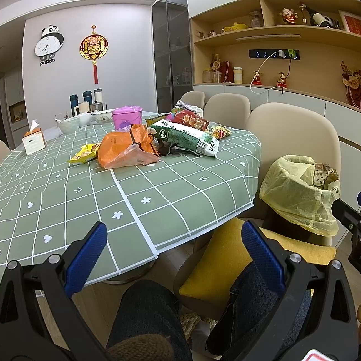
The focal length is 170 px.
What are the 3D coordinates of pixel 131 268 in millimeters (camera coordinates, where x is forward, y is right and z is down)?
(141, -46, 84)

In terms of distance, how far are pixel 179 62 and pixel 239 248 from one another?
1896 millimetres

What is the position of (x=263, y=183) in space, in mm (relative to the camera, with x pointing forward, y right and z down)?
(493, 262, 11)

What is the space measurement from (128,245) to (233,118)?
1049 millimetres

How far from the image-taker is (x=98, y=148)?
0.324m

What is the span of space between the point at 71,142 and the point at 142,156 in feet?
1.253

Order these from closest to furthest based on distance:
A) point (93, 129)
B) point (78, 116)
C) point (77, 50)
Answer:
point (93, 129), point (78, 116), point (77, 50)

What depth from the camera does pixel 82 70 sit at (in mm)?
1505

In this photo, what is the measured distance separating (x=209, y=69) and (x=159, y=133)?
152.0 centimetres

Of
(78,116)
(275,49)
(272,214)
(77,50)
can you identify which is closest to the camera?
(272,214)

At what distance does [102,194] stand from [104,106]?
1129 mm

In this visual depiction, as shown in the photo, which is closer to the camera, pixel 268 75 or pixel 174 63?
pixel 268 75

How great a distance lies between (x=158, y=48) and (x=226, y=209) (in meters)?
2.356

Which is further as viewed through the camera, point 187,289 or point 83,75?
point 83,75

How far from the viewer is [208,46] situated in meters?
1.344

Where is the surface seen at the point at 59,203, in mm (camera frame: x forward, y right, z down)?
(212, -185, 36)

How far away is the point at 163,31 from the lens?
59.47 inches

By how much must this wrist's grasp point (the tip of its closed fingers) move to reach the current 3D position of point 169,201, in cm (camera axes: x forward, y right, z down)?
(9.0, -0.9, -0.5)

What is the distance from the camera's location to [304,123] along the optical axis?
0.456 metres

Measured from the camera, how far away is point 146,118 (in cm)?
78.1

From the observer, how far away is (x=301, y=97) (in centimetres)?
73.7

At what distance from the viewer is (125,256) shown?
148 millimetres

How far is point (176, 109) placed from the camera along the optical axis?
1.354 feet

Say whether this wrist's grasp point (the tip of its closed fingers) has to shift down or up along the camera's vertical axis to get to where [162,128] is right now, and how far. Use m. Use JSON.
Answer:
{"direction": "up", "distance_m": 0.142}

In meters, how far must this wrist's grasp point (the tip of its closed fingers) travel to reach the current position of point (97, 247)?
0.062

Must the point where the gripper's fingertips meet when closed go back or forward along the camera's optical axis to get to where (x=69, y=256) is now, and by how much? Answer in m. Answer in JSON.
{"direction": "back", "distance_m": 0.065}

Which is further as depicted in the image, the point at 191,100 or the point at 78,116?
the point at 191,100
